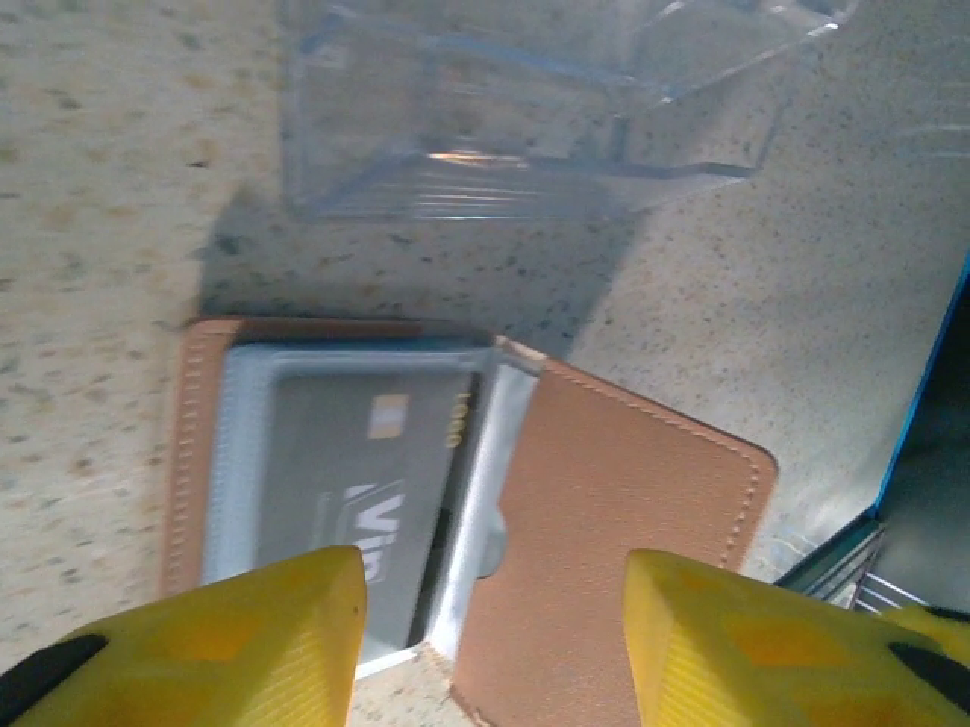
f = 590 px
Hey, the gripper's getting a bit close to the grey card seen at <356, 470> — which way should it scoot sideways to back off? -> Right.
Tell me if the open brown wallet seen at <607, 515> is on the left or right side of the fingertips as seen in the image. -> Right.
Does forward motion of 4 cm put the gripper's fingertips on the far side of the point level with the open brown wallet seen at <607, 515>? Yes or no? -> No.
After the gripper moves 10 cm in its pointing direction, are the fingertips short of the point level with the grey card seen at <356, 470>? Yes or no? -> No.
